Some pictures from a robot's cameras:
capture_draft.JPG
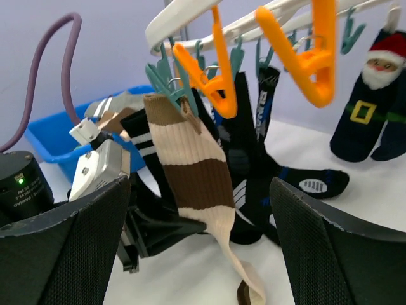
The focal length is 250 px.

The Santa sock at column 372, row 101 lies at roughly 42.4 cm from the camera.
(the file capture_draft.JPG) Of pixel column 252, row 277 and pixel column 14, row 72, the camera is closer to pixel column 252, row 277.
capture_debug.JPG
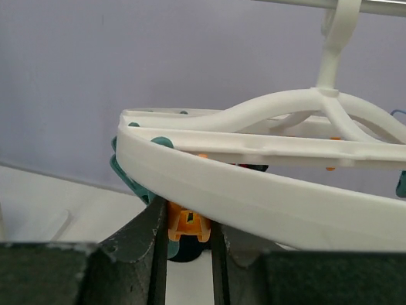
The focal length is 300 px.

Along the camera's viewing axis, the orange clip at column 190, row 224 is 12.3 cm out.
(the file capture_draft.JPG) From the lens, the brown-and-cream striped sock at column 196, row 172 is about 26.4 cm away.
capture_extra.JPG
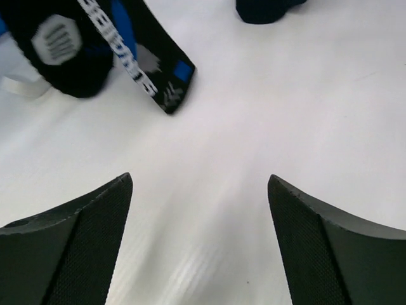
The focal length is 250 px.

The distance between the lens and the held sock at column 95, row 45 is 26.2 cm.
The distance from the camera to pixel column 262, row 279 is 19.4 cm.
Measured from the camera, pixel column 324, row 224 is 8.1 cm away.
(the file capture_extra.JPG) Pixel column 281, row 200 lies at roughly 12.6 cm from the camera.
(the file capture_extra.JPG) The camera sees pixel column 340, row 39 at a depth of 34.4 cm.
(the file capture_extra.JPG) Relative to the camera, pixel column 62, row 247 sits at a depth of 7.7 cm.
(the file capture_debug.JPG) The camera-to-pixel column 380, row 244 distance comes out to 8.0 cm.
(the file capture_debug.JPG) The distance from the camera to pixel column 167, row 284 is 7.6 cm.
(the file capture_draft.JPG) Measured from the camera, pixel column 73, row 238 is 8.3 cm away.
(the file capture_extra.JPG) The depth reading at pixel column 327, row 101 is 28.7 cm.
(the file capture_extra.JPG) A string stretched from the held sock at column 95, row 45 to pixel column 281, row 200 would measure 24.8 cm.
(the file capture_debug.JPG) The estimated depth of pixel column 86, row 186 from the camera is 72.2 cm.
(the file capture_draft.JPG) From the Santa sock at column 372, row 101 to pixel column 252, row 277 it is 35.2 cm.
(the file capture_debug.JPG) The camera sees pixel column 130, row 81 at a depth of 62.4 cm.
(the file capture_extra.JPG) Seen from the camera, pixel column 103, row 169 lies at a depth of 24.3 cm.
